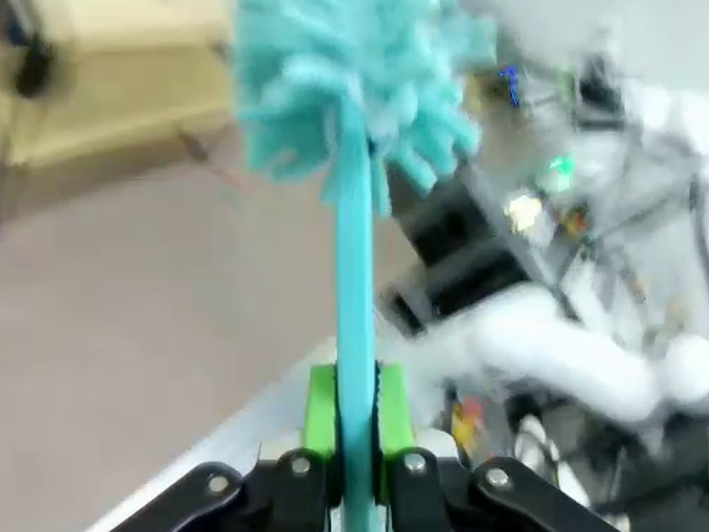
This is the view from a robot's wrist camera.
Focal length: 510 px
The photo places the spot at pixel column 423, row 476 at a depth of 0.10 m.
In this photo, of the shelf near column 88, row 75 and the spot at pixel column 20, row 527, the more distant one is the shelf near column 88, row 75.
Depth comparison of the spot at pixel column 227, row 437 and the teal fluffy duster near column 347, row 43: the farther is the spot at pixel column 227, row 437.
